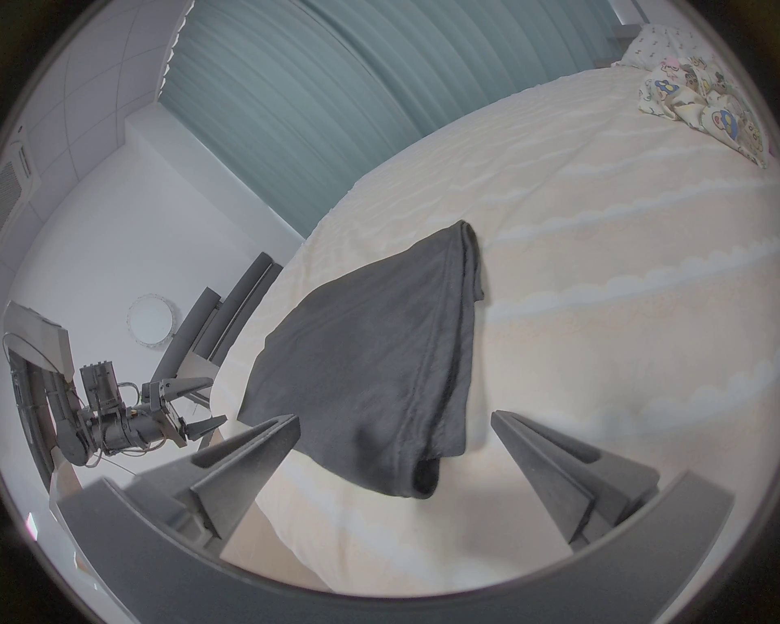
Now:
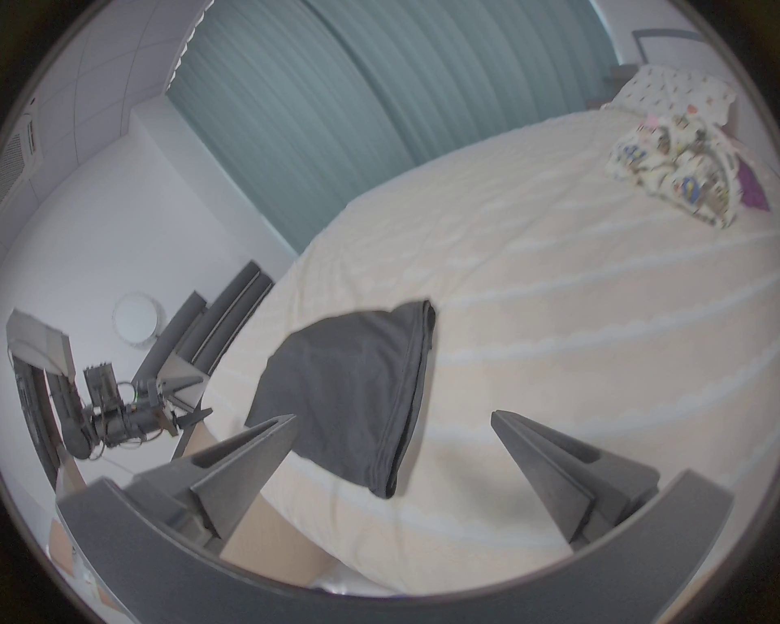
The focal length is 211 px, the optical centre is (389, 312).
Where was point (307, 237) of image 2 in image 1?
[315, 221]
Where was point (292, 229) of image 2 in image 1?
[300, 217]
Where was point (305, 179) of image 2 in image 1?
[309, 164]
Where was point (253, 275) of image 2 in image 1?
[266, 266]
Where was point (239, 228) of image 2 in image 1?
[246, 221]
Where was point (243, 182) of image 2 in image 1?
[247, 174]
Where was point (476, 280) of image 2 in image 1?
[529, 210]
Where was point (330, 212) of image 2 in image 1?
[338, 196]
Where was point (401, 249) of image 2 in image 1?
[419, 200]
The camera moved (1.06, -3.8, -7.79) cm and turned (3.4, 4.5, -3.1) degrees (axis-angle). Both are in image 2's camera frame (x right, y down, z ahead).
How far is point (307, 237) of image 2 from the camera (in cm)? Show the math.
Same point in image 1: (315, 221)
Lens distortion: small
With the camera's turn undone = (315, 221) rotated by (-3.4, -4.5, 3.1) degrees = (303, 229)
Parallax in y = 229 - 237 = -8 px, too small to triangulate
Depth by eye ≈ 217.5 cm
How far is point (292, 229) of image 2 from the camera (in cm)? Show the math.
Same point in image 1: (300, 217)
Lens distortion: too large to triangulate
Depth by eye ≈ 211.5 cm
